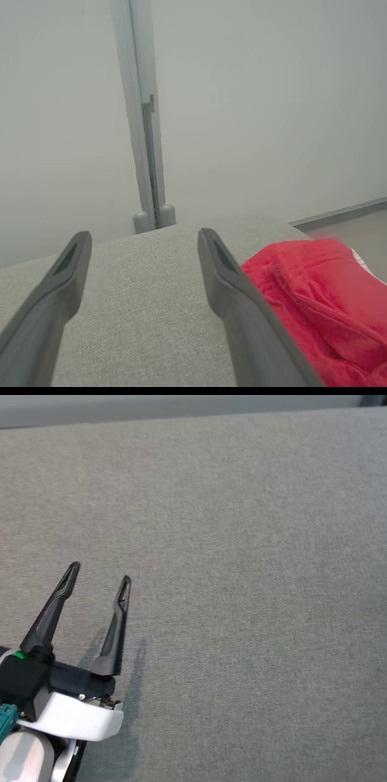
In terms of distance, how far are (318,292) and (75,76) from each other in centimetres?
50.2

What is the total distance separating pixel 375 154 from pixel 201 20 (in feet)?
2.014

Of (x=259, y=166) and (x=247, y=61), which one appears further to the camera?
(x=259, y=166)

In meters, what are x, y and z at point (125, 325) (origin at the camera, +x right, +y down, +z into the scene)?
(-0.057, 0.112, 0.211)

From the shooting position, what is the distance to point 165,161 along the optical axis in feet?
2.026

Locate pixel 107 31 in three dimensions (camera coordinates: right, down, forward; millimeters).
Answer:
(-151, -285, 466)

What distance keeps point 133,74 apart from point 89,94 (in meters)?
0.091

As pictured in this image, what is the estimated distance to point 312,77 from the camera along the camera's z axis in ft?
2.154

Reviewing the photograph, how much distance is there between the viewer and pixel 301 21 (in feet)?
1.935

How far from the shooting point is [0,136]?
461 millimetres

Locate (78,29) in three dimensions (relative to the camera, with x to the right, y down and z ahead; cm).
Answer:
(-19.7, -28.3, 44.7)

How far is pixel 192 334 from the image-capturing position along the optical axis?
208 millimetres

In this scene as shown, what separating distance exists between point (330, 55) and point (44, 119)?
0.616 m

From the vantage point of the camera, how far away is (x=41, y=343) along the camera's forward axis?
0.055 metres

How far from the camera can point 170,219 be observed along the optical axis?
27.19 inches

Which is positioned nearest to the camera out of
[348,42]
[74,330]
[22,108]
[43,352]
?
[43,352]

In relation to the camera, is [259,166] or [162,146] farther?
[259,166]

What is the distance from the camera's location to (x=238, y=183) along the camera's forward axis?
28.28 inches

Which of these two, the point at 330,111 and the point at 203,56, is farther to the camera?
the point at 330,111

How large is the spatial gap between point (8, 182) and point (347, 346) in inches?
23.28

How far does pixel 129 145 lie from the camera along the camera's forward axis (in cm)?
56.9

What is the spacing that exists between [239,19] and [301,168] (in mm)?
397

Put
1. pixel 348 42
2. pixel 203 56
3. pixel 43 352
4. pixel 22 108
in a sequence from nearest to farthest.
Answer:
pixel 43 352 → pixel 22 108 → pixel 203 56 → pixel 348 42
